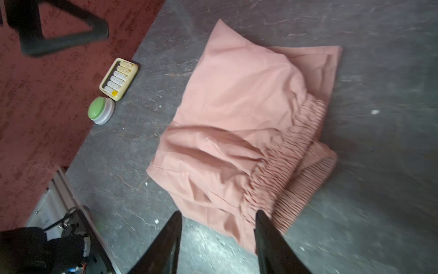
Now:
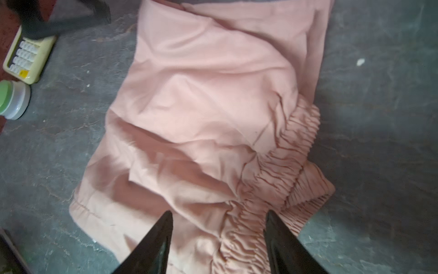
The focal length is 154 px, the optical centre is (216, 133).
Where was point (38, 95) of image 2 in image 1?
[120, 109]
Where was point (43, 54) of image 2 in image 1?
[129, 80]
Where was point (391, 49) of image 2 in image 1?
[399, 105]
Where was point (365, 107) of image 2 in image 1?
[378, 145]
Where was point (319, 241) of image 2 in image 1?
[339, 242]
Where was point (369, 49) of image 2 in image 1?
[381, 103]
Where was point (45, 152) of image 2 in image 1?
[122, 151]
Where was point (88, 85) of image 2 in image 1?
[160, 106]
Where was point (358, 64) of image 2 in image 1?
[373, 113]
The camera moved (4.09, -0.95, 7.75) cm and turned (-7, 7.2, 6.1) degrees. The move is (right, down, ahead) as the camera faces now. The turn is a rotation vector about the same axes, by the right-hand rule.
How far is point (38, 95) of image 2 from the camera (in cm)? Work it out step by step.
Match in image 1: (120, 109)
Lens distortion: small
Without the rotation = (120, 109) rotated by (7, -7.2, -6.1) degrees = (84, 99)
Shift in x = 84 - 38 = 46 px
Pixels from centre = 84 - 216 = -132 px
Depth = (focal length * move right - pixels from centre * move ahead) / shift = (154 * 4.09 - (-132) * 7.75) / 46 = (629.86 - (-1023)) / 46 = 1652.86 / 46 = 35.9 cm
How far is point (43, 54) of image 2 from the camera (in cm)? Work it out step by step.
Match in image 1: (129, 80)
Lens distortion: small, but non-square pixels can throw off triangulation
Depth ~ 34.8 cm
